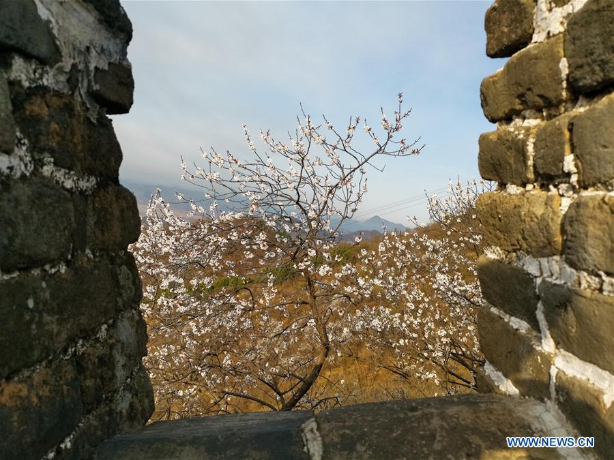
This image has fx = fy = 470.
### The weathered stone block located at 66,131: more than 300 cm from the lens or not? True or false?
false

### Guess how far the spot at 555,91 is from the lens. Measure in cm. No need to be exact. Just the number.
131

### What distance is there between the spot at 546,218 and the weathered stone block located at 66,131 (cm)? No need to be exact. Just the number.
132

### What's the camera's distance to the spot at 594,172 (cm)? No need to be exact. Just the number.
116

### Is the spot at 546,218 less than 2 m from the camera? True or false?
true

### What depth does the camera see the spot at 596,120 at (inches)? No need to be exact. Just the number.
45

